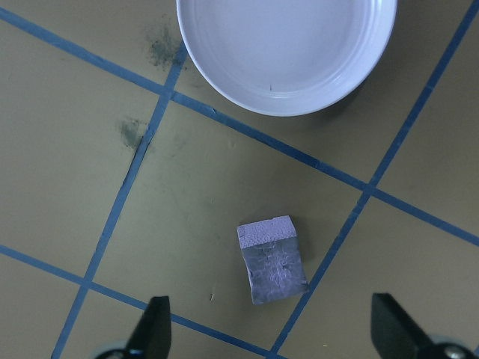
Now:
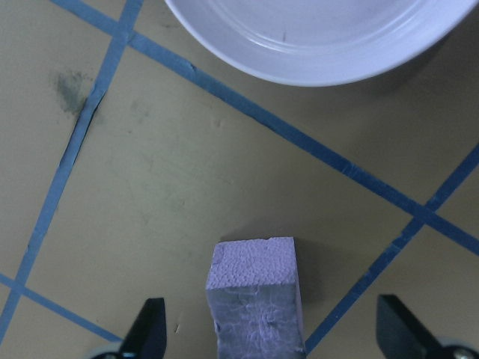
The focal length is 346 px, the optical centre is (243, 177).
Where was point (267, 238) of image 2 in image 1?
[271, 218]
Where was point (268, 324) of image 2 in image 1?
[283, 267]
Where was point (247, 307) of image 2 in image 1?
[268, 257]
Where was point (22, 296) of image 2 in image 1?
[89, 290]
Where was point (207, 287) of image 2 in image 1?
[242, 248]
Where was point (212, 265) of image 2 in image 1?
[240, 237]
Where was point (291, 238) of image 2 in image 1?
[287, 216]
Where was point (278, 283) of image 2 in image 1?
[287, 237]
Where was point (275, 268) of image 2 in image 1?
[282, 232]
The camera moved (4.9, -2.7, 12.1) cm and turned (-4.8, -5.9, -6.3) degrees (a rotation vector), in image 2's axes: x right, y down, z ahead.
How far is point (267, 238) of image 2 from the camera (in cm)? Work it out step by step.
Match in image 1: (271, 218)
Lens distortion: small
Without the rotation = (271, 218) rotated by (4.8, 5.9, 6.3) degrees = (304, 194)
Disparity in y = 194 − 238 = -44 px
Pixels from centre = 194 − 177 = 17 px
Depth = (focal length × move down − pixels from centre × move ahead) / disparity = (346 × (-2.7) − 17 × 12.1) / (-44) = (-934.2 − 205.7) / (-44) = -1139.9 / (-44) = 25.9 cm
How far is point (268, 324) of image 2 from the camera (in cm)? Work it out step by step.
Match in image 1: (283, 267)
Lens distortion: small
Without the rotation = (283, 267) rotated by (4.8, 5.9, 6.3) degrees = (310, 244)
Disparity in y = 244 − 324 = -80 px
Pixels from centre = 244 − 177 = 67 px
Depth = (focal length × move down − pixels from centre × move ahead) / disparity = (346 × (-2.7) − 67 × 12.1) / (-80) = (-934.2 − 810.7) / (-80) = -1744.9 / (-80) = 21.8 cm
